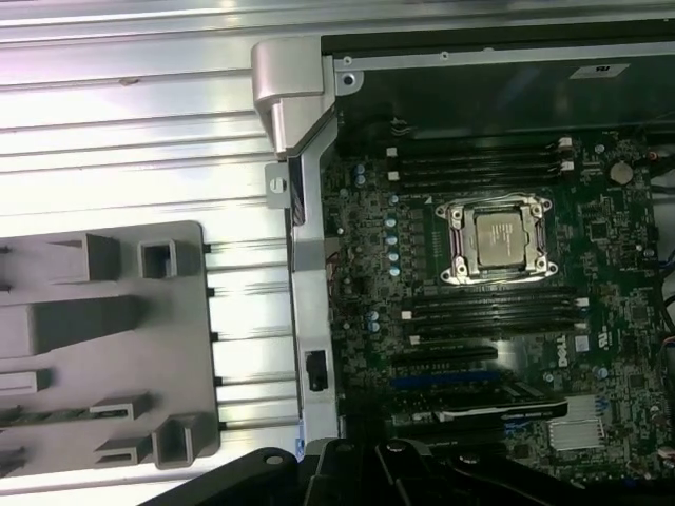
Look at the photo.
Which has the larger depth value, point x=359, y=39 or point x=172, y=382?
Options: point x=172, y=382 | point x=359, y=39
point x=172, y=382
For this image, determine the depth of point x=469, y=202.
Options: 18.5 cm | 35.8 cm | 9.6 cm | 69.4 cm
35.8 cm
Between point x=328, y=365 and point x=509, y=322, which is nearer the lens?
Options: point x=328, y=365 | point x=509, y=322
point x=328, y=365
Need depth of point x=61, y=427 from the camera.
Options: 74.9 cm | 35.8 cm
35.8 cm
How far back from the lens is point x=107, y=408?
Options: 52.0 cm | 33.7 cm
33.7 cm
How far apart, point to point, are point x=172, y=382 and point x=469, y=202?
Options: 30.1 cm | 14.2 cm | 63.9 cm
30.1 cm
